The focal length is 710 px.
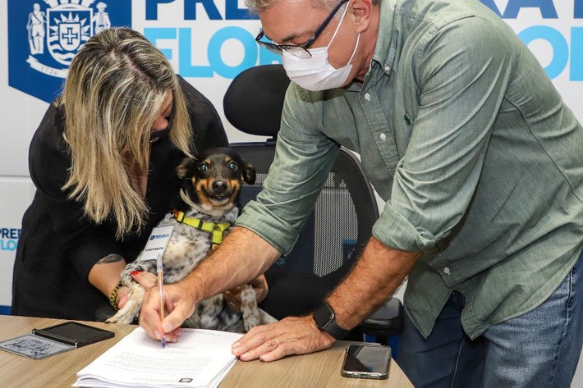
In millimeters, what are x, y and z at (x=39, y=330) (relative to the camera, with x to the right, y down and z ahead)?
(-583, 317, 1638)

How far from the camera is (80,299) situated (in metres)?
2.42

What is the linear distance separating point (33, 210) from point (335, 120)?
1210mm

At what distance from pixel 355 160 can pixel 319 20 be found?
76 centimetres

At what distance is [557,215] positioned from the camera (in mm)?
1632

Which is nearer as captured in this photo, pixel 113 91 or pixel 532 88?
pixel 532 88

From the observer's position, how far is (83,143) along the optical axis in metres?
2.15

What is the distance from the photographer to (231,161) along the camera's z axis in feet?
7.35

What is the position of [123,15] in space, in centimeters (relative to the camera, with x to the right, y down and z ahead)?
(-73, -78, 303)

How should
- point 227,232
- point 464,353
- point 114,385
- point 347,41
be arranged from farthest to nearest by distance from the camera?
point 227,232 → point 464,353 → point 347,41 → point 114,385

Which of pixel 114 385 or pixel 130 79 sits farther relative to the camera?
pixel 130 79

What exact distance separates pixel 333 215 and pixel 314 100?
1.61ft

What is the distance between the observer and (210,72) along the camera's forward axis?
299 cm

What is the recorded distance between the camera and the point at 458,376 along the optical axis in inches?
77.1

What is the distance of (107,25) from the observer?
121 inches

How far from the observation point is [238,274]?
1.75 meters

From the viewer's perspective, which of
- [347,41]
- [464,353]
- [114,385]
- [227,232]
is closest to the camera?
[114,385]

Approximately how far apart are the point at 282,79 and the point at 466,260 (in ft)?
2.60

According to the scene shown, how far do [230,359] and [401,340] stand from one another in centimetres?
77

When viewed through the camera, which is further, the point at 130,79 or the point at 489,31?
the point at 130,79

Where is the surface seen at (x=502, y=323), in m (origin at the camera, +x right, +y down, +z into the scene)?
(0.49, 0.30, 1.67)

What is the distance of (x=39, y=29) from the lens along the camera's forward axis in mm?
3102

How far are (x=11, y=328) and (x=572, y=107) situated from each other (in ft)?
7.13
